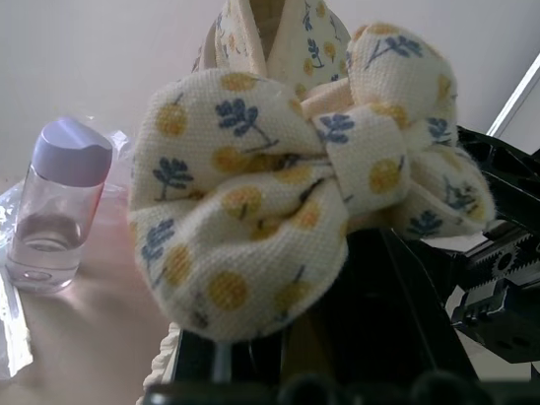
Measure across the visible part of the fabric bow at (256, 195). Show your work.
True size ~ 5.4 cm
Edges: (135, 234), (455, 132)
Size in the image = sqrt((455 - 135)**2 + (234 - 132)**2) = 336 px
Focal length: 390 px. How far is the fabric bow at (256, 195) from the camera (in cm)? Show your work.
Distance from the camera = focal length * true size / size in the image = 390 * 5.4 / 336 = 6.3 cm
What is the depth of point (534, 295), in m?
0.124
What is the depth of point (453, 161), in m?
0.061
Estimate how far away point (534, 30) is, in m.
0.728
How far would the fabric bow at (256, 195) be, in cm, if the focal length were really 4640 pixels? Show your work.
Distance from the camera = focal length * true size / size in the image = 4640 * 5.4 / 336 = 74.6 cm
